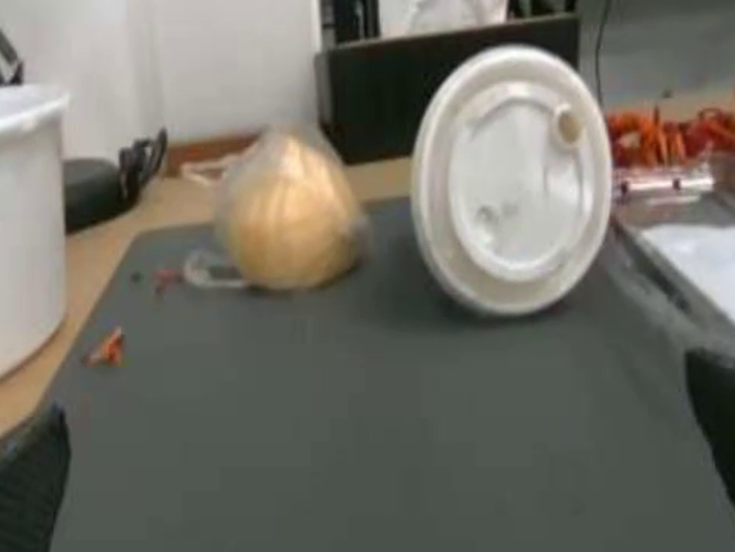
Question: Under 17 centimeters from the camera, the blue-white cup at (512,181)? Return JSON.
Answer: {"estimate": false}

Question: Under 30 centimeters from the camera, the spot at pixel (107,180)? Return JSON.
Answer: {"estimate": false}

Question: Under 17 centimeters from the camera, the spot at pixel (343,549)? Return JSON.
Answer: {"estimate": false}

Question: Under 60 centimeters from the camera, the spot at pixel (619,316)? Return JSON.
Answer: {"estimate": true}

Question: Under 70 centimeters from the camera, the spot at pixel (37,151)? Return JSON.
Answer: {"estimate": true}

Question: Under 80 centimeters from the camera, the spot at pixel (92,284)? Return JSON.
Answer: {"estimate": true}

